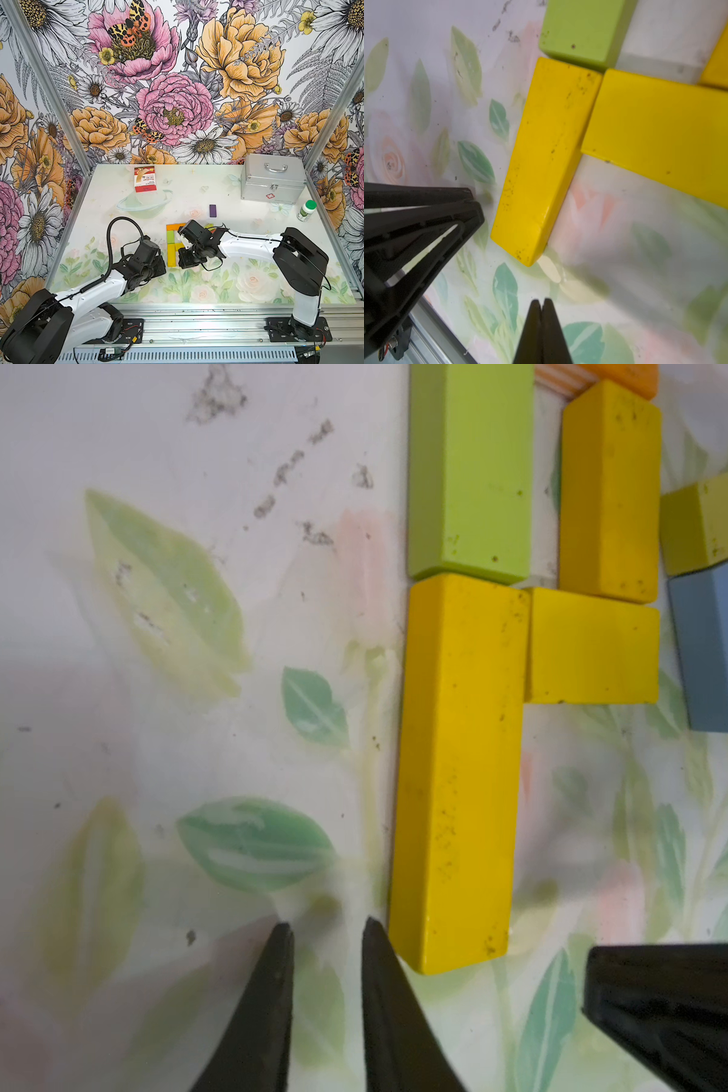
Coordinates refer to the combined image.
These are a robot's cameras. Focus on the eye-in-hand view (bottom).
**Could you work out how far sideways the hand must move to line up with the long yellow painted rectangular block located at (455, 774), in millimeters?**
right: 30

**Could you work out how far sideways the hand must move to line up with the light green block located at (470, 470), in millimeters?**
right: 34

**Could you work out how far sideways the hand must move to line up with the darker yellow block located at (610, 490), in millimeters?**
right: 84

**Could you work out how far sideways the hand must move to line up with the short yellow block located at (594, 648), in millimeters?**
right: 78

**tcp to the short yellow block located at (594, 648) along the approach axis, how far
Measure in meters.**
0.054

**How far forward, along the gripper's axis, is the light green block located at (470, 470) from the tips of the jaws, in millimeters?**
51

